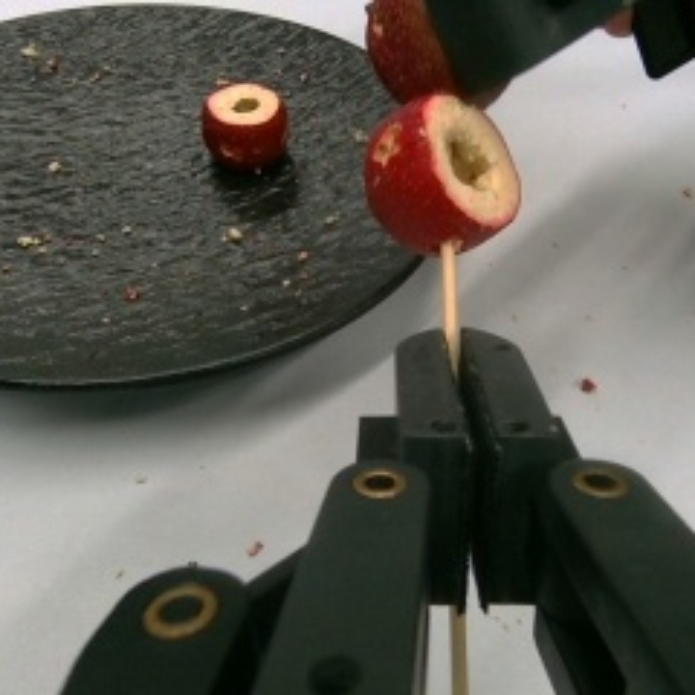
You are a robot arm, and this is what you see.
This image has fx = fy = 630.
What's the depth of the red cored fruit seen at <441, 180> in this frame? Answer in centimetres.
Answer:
It's 9.2 cm away.
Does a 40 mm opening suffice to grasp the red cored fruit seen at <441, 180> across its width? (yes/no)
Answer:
yes
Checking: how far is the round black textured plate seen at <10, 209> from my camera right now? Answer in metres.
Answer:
The depth is 0.198 m.
